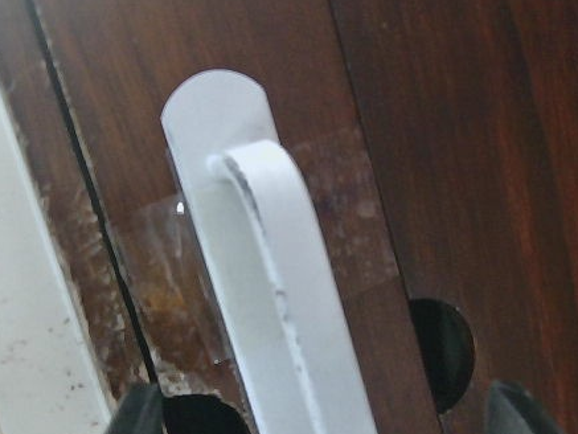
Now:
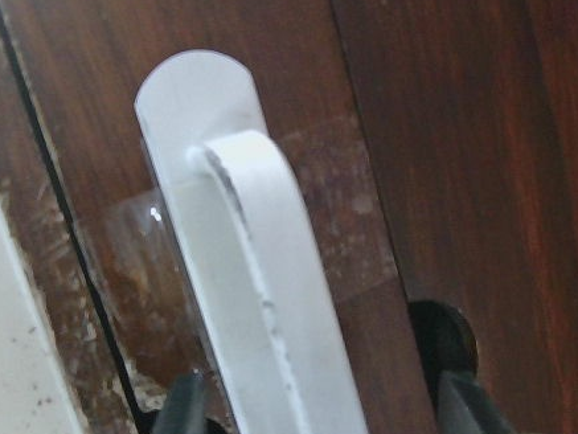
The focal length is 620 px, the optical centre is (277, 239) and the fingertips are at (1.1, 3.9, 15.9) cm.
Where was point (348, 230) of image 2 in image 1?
[353, 233]
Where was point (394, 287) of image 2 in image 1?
[396, 286]
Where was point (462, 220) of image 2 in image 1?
[458, 224]
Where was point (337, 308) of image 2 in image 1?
[344, 305]
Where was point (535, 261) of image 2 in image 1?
[527, 263]
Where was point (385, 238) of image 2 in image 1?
[387, 240]
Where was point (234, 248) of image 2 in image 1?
[250, 245]
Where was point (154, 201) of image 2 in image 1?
[177, 204]
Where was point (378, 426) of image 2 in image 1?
[383, 416]
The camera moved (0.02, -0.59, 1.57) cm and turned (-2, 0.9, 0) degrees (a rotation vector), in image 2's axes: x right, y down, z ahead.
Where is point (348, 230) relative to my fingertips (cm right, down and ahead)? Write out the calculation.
Match in image 1: (353, 233)
Lens distortion: small
Without the rotation = (353, 233) rotated by (2, -0.9, 0) degrees = (343, 211)
Shift in y = 211 − 230 = -19 px
Pixels from centre = 211 − 239 = -28 px
Depth = (focal length × move down − pixels from centre × move ahead) / shift = (620 × (-0.59) − (-28) × 1.57) / (-19) = (-365.8 − (-43.96)) / (-19) = -321.84 / (-19) = 16.9 cm
Right of the camera = (x − centre x) × depth / focal length = (348 − 277) × 16.9 / 620 = 1.9 cm
Down from the camera = (y − centre y) × depth / focal length = (230 − 239) × 16.9 / 620 = -0.2 cm
Offset = (right, down, depth) − fingertips = (1.9, -0.2, 16.9) − (1.1, 3.9, 15.9) = (0.8, -4.1, 1.0) cm
Would closing now pinch that exact spot? no
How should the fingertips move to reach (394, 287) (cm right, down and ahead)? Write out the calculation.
Match in image 1: (396, 286)
Lens distortion: small
Without the rotation = (396, 286) rotated by (2, -0.9, 0) degrees = (386, 264)
Shift in y = 264 − 287 = -23 px
Pixels from centre = 264 − 239 = 25 px
Depth = (focal length × move down − pixels from centre × move ahead) / shift = (620 × (-0.59) − 25 × 1.57) / (-23) = (-365.8 − 39.25) / (-23) = -405.05 / (-23) = 17.6 cm
Right of the camera = (x − centre x) × depth / focal length = (394 − 277) × 17.6 / 620 = 3.3 cm
Down from the camera = (y − centre y) × depth / focal length = (287 − 239) × 17.6 / 620 = 1.4 cm
Offset = (right, down, depth) − fingertips = (3.3, 1.4, 17.6) − (1.1, 3.9, 15.9) = (2.2, -2.5, 1.7) cm
Would closing now pinch that exact spot? no
